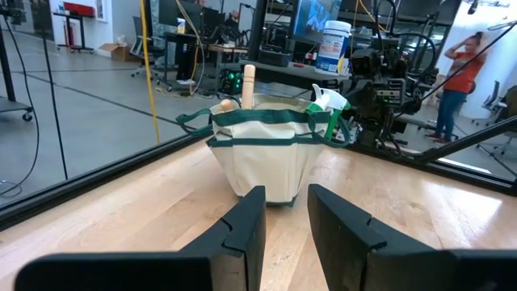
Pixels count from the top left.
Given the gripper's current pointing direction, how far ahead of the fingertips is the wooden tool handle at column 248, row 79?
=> ~302 mm
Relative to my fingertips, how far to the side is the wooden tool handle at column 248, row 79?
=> Left: 29 mm
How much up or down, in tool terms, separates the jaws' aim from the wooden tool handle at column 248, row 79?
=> Up: 18 mm
